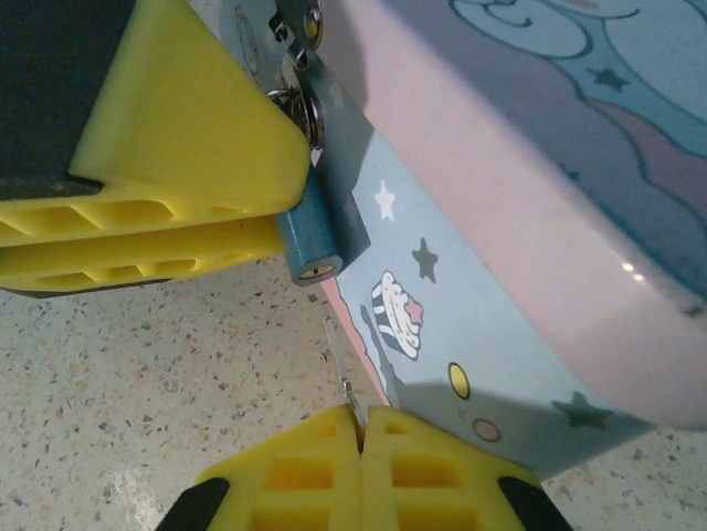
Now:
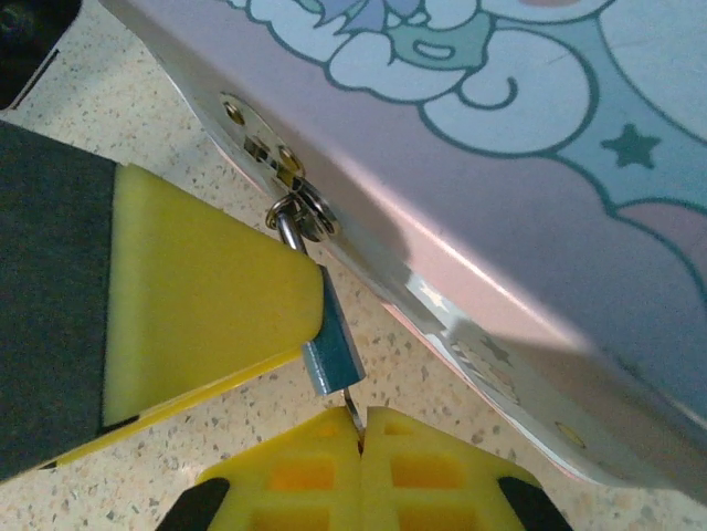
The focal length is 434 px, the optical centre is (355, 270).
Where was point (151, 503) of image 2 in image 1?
[145, 419]
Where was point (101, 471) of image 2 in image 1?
[100, 387]
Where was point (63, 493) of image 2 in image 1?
[59, 402]
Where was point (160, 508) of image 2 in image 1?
[153, 425]
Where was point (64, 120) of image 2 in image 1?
hidden
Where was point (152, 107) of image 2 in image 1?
hidden
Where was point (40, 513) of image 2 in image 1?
[32, 417]
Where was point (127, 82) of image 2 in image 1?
hidden
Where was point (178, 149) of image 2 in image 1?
hidden
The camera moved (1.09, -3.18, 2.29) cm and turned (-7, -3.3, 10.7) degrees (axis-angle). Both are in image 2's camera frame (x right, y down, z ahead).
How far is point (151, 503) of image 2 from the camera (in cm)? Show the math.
Same point in image 1: (145, 419)
Lens distortion: small
Without the rotation = (145, 419) rotated by (7, 3.3, -10.7) degrees = (206, 391)
Shift in y = 391 − 503 = -112 px
Pixels from centre = 391 − 270 = 121 px
Depth = (focal length × move down − pixels from centre × move ahead) ÷ shift = (434 × (-3.18) − 121 × 2.29) ÷ (-112) = (-1380.12 − 277.09) ÷ (-112) = -1657.21 ÷ (-112) = 14.8 cm
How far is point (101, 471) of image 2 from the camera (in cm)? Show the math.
Same point in image 1: (100, 387)
Lens distortion: small
Without the rotation = (100, 387) rotated by (7, 3.3, -10.7) degrees = (159, 369)
Shift in y = 369 − 471 = -102 px
Pixels from centre = 369 − 270 = 99 px
Depth = (focal length × move down − pixels from centre × move ahead) ÷ shift = (434 × (-3.18) − 99 × 2.29) ÷ (-102) = (-1380.12 − 226.71) ÷ (-102) = -1606.83 ÷ (-102) = 15.8 cm
